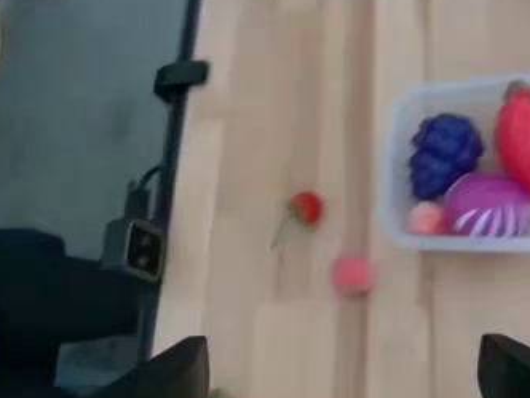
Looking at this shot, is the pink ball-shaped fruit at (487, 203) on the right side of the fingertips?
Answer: Yes.
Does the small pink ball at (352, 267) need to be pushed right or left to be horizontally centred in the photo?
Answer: Left.
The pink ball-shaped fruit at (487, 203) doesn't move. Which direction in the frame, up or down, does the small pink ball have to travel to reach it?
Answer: Up.
